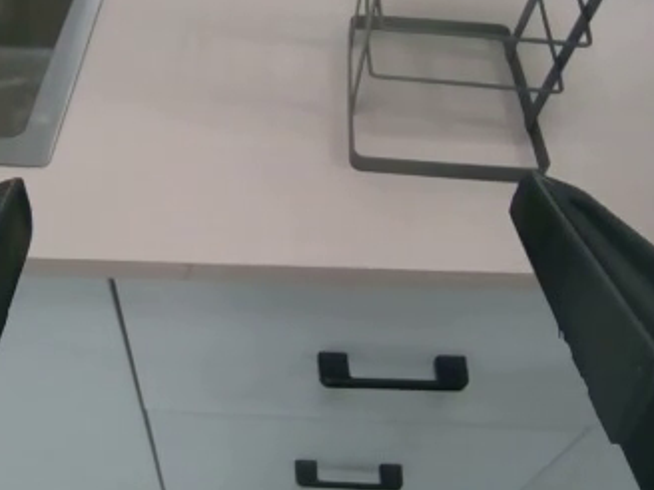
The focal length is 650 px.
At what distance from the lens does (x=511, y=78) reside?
19.41 inches

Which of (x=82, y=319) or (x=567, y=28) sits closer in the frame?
(x=82, y=319)

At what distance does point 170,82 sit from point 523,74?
26.2 centimetres

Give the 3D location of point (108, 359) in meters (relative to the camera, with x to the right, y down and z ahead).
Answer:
(-0.146, 0.077, 0.421)

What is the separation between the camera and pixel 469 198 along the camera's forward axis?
1.346 feet

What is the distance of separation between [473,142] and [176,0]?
26.1cm

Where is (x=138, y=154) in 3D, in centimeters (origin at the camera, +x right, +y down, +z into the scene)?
(-11.8, -5.7, 39.4)

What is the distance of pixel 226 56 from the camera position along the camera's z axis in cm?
46.8

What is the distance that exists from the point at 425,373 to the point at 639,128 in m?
0.225

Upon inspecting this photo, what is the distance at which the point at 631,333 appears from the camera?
100 millimetres

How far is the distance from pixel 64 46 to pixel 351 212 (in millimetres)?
250

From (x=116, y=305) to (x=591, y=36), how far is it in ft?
1.368

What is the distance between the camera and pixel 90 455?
1.892ft

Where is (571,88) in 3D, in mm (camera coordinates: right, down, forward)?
(176, -116, 501)

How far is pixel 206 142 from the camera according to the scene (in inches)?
16.11

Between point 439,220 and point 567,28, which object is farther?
point 567,28

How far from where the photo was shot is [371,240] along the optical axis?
0.377m

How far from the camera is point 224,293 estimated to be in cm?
36.8

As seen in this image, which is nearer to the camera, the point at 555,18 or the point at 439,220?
the point at 439,220

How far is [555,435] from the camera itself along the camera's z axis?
1.876 ft

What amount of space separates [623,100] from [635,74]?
40mm
